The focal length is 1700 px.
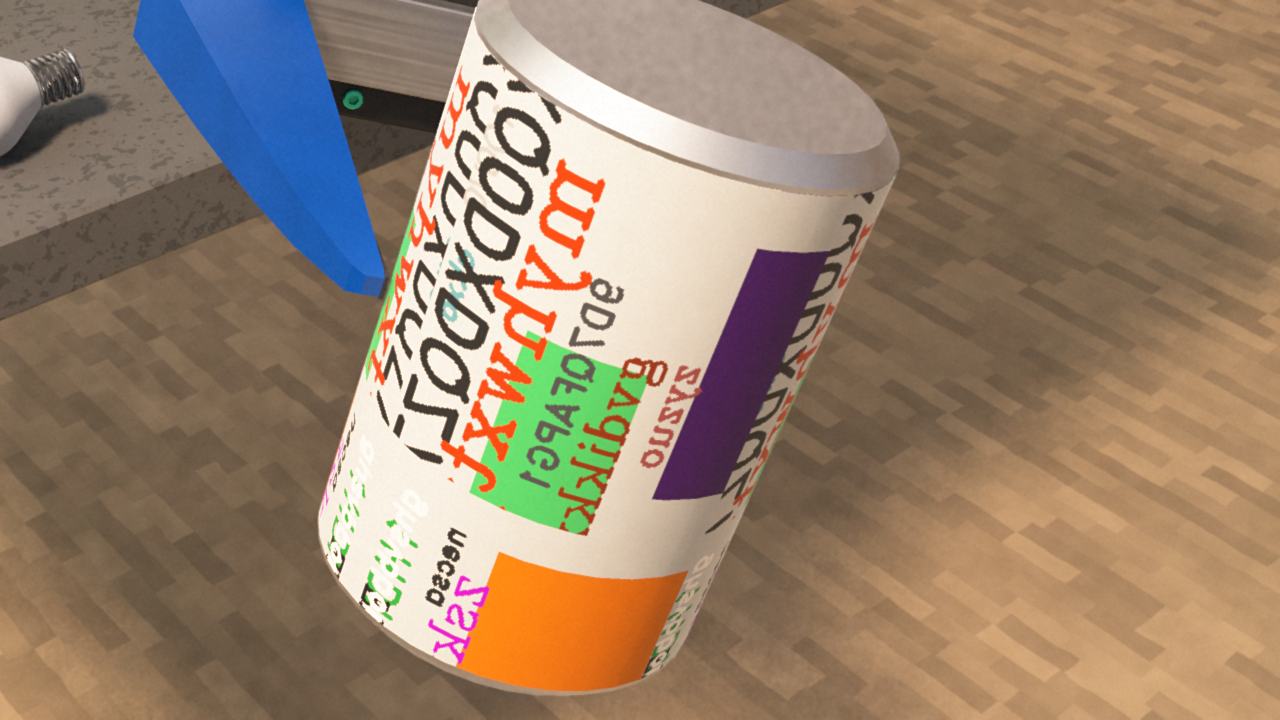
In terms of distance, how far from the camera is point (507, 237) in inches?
10.30

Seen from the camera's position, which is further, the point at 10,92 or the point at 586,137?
the point at 10,92

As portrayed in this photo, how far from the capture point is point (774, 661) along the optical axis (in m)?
1.507

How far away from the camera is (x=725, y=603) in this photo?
1564mm

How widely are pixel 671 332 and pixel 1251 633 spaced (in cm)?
141.0

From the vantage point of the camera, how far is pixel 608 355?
26.3cm

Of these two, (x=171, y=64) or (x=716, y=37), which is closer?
(x=716, y=37)

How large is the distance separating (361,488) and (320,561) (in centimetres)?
134.5

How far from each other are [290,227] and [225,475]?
4.757 feet

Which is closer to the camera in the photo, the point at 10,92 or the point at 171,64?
the point at 171,64

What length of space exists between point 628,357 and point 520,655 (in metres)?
0.061

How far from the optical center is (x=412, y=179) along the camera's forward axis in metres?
2.163

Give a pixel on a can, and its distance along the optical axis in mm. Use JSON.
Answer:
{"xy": [595, 334], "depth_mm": 262}

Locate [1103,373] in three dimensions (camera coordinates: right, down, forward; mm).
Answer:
(502, 15, 1845)

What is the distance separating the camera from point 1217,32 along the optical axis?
250.8cm

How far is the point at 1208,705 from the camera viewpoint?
1.468 meters

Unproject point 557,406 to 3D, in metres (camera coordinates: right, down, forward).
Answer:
(-0.013, 0.007, 0.268)

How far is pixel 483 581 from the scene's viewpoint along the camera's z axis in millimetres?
284
